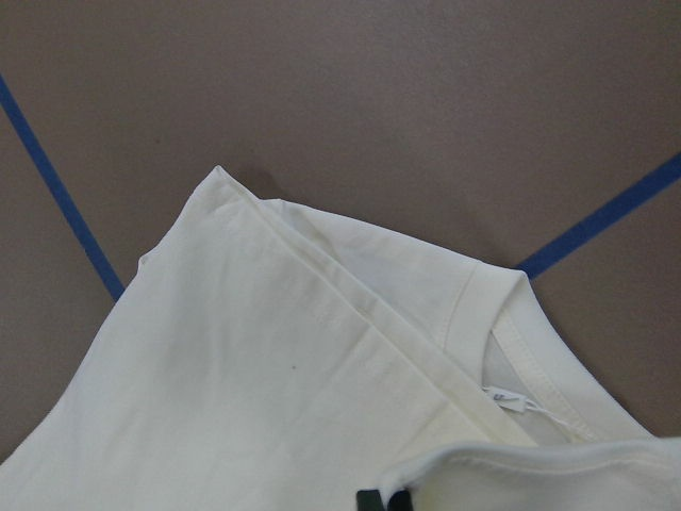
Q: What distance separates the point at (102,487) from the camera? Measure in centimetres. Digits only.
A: 29.1
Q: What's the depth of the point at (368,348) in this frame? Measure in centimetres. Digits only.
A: 25.5
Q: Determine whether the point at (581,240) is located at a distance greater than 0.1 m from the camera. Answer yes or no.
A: Yes
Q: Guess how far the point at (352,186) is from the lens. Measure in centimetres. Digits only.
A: 26.8
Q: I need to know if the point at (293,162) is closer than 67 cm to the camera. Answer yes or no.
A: Yes
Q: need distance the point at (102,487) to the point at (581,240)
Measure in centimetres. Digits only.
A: 30.0
